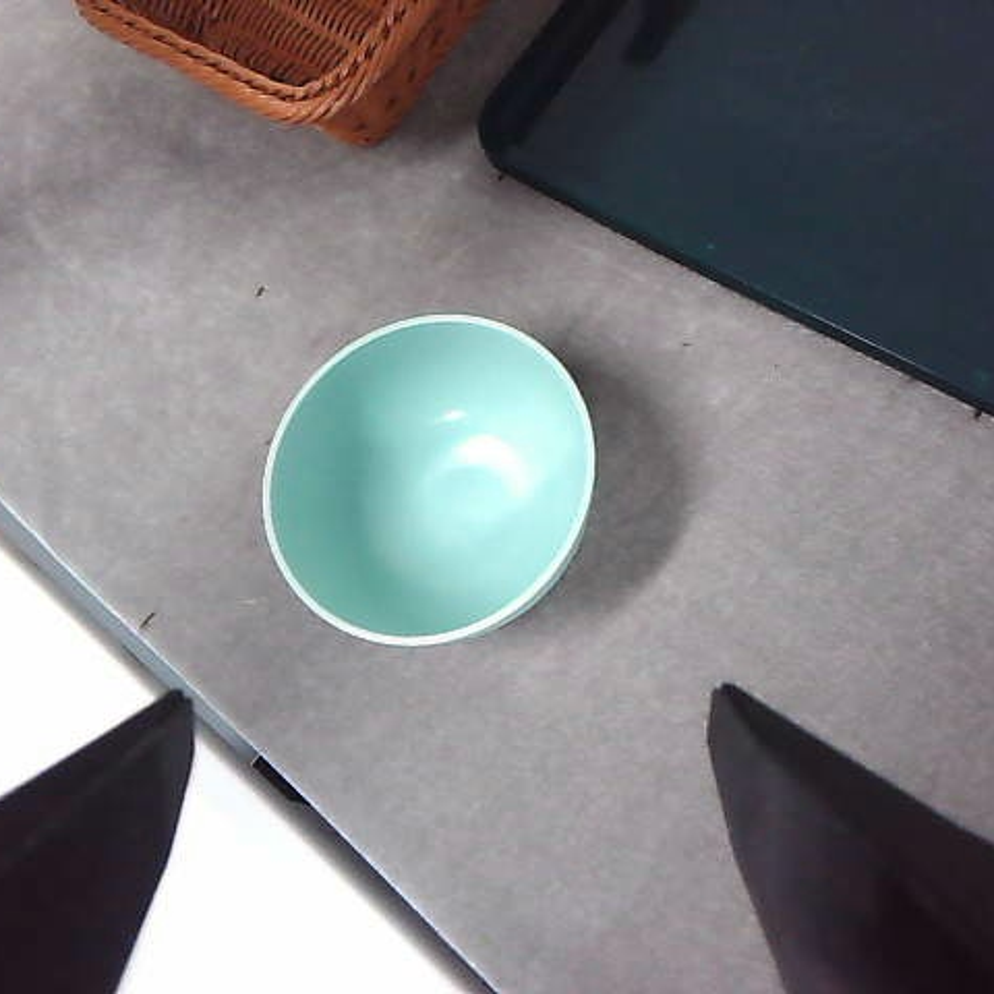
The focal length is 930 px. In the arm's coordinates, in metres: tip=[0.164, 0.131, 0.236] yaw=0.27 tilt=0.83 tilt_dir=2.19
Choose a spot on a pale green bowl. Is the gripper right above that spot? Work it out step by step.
Pale green bowl: pixel (431, 466)
Spot straight below the gripper: (669, 822)
Gap right in the picture ≈ -0.082 m
Gap up in the picture ≈ 0.135 m
Picture right, in the arm's axes = (cos(yaw), sin(yaw)) = (cos(0.27), sin(0.27)) = (0.964, 0.267)
Picture up, in the arm's axes = (-sin(yaw), cos(yaw)) = (-0.267, 0.964)
Move = gap right × picture right + gap up × picture up = -0.082 × (0.964, 0.267) + 0.135 × (-0.267, 0.964) = (-0.115, 0.108) m
Goal = tip + move = (0.164, 0.131) + (-0.115, 0.108) = (0.049, 0.239) m
Distance to move = √((-0.115)² + 0.108²) = 0.158 m
Lined up (within 0.02 m)? 0.158 ≥ 0.02, so no
